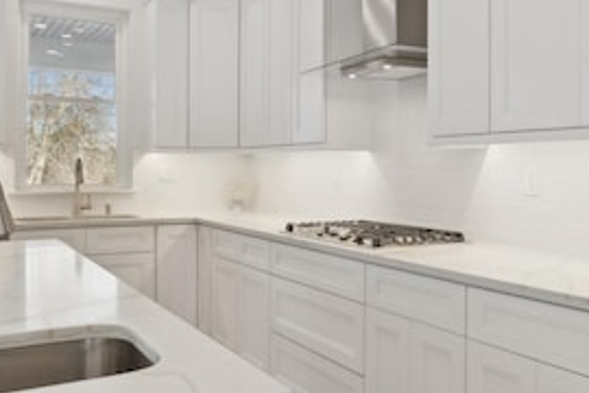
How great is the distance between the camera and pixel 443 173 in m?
3.30

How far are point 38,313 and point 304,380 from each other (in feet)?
6.15

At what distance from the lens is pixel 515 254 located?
8.70ft

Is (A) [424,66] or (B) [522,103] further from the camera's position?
(A) [424,66]

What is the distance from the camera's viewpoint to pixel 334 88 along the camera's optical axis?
12.4ft

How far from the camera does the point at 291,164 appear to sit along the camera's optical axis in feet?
16.1

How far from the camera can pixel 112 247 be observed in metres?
4.65

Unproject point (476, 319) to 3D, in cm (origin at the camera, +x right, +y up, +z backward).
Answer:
(61, -41, -218)

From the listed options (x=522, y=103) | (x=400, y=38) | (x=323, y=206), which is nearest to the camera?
(x=522, y=103)

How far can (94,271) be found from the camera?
7.37 ft

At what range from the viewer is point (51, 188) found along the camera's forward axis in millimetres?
5000

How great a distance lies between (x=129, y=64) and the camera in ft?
17.2

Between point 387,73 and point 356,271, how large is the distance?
111cm

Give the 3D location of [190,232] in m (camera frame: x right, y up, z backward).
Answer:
(-0.71, -0.24, -4.86)

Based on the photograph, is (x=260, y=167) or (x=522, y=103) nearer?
(x=522, y=103)

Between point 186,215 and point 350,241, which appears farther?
point 186,215

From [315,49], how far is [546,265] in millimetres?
1985

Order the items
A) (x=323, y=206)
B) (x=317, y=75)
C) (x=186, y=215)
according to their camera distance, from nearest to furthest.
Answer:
(x=317, y=75) < (x=323, y=206) < (x=186, y=215)

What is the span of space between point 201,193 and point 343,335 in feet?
9.00

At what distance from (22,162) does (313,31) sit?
94.6 inches

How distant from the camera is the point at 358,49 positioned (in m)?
3.75

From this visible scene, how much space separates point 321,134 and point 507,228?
1.31 metres

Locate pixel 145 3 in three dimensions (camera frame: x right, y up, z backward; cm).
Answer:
(-109, 145, -504)
